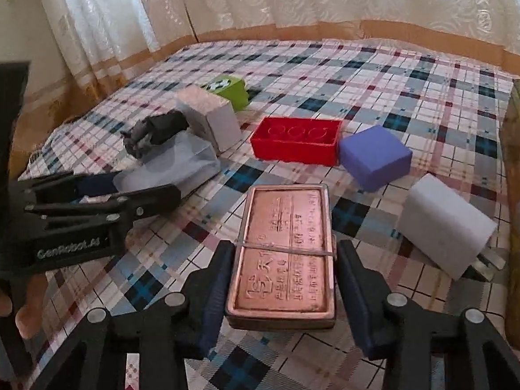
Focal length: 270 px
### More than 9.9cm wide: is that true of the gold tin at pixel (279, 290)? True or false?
false

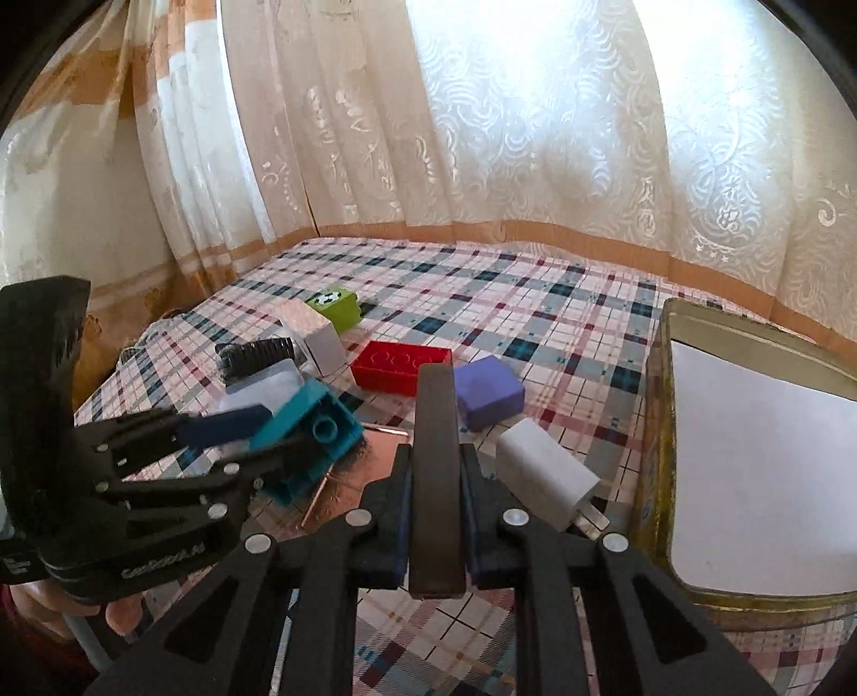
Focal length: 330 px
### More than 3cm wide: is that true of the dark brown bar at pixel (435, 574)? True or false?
false

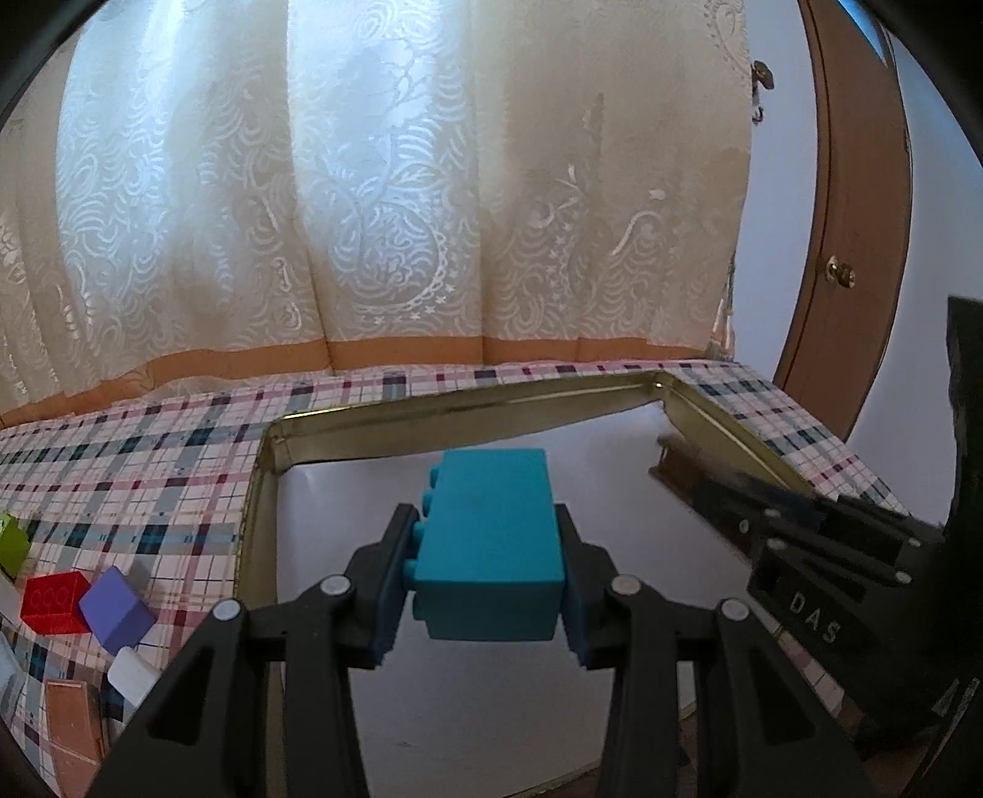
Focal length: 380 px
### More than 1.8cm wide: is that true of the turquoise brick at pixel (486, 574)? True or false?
true

